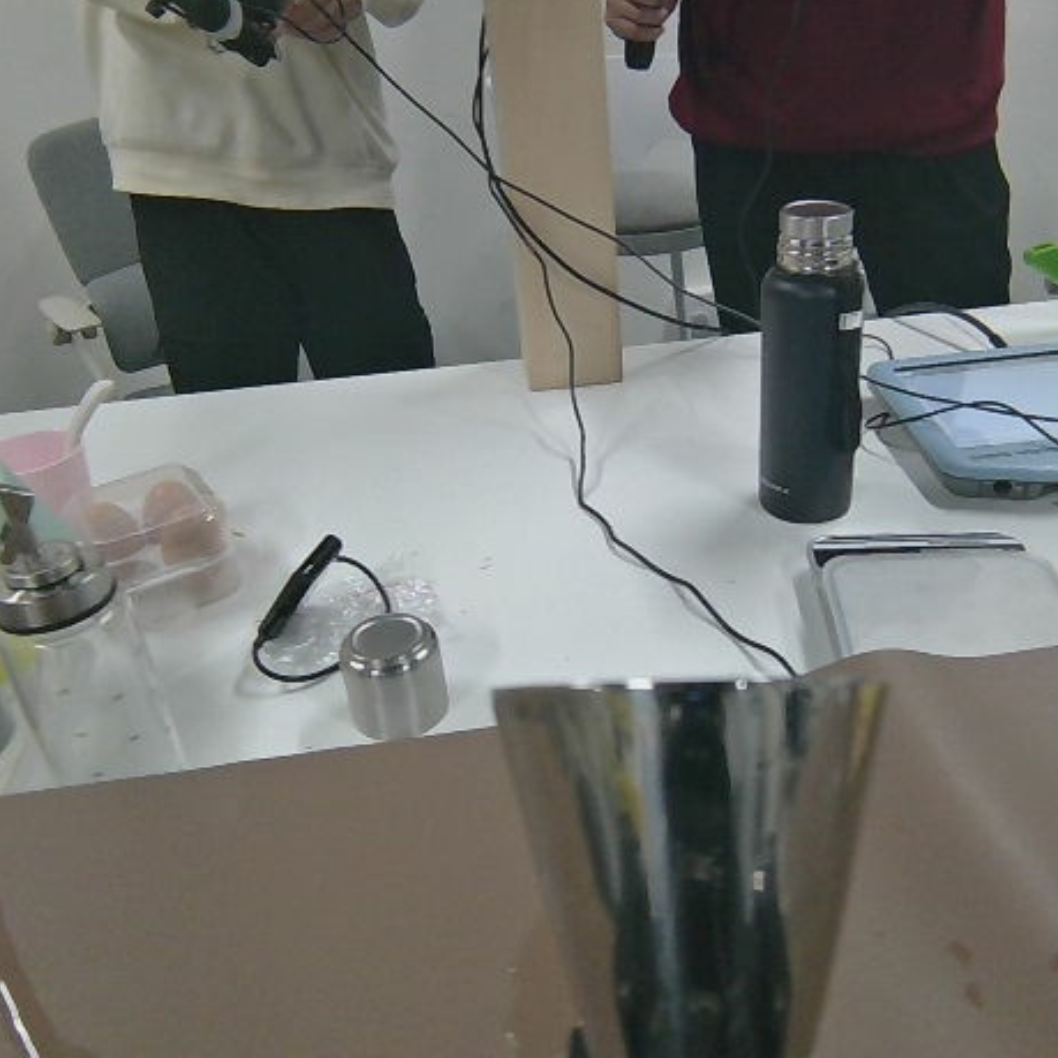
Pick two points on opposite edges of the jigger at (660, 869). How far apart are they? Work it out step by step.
Actual size ≈ 4.3 cm
Edges: (537, 873), (848, 865)
Size in the image = sqrt((848 - 537)^2 + (873 - 865)^2) = 311 px
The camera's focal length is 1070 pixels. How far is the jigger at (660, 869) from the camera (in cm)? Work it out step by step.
Distance = focal length * actual size / size in the image = 1070 * 4.3 / 311 = 14.8 cm
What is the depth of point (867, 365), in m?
1.055
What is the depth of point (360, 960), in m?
0.367
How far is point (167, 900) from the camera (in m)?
0.393
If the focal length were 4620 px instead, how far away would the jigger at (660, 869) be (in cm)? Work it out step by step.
Distance = focal length * actual size / size in the image = 4620 * 4.3 / 311 = 63.9 cm
